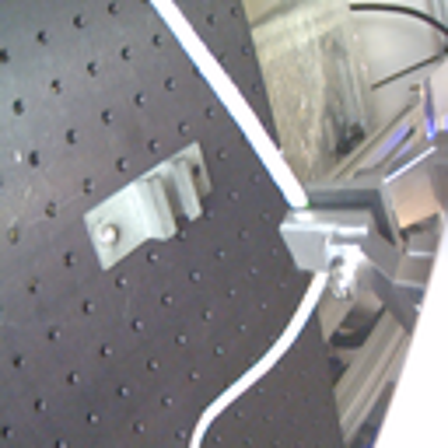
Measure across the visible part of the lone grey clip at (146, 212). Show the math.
Physical span ≈ 8.5 cm
Edges: (97, 246), (204, 174)
Span in pixels = √((204 − 97)² + (246 − 174)²) = 129 px
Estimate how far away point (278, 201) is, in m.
0.306
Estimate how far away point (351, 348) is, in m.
0.683
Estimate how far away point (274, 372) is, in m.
0.311
